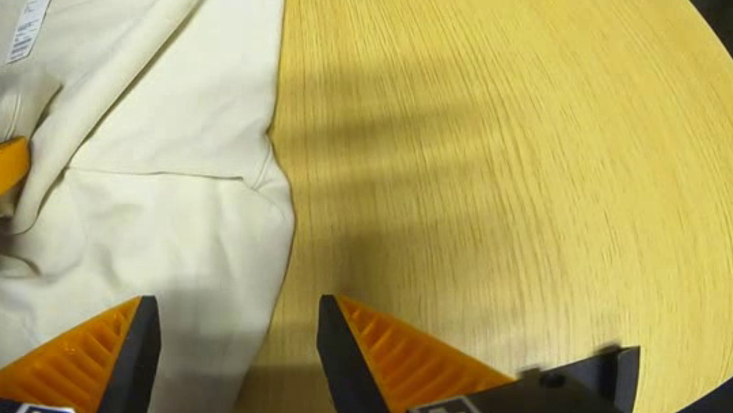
Which is closer to where the photo was taken from, the garment @ (x=166, y=65) or pixel (x=445, y=226)?
pixel (x=445, y=226)
Which is closer to where the photo was taken from, pixel (x=524, y=199) or pixel (x=348, y=65)?
pixel (x=524, y=199)
Which is closer to where the photo was taken from, pixel (x=364, y=23) or pixel (x=384, y=162)?
pixel (x=384, y=162)
